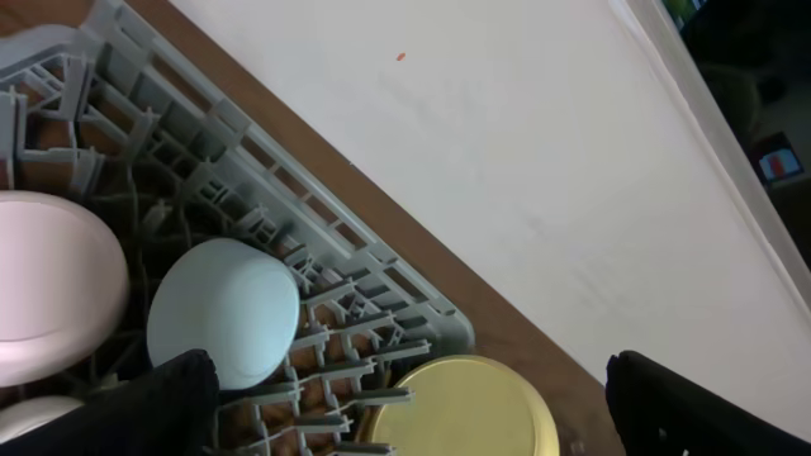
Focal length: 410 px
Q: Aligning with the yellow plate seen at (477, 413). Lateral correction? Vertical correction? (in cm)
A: right by 6.4 cm, down by 24.9 cm
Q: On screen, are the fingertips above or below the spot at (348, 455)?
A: above
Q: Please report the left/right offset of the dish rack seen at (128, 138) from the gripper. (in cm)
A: left by 24.3 cm
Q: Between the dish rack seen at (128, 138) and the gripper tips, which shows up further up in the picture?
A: the dish rack seen at (128, 138)
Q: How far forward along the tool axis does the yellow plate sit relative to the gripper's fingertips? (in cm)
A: approx. 19.6 cm
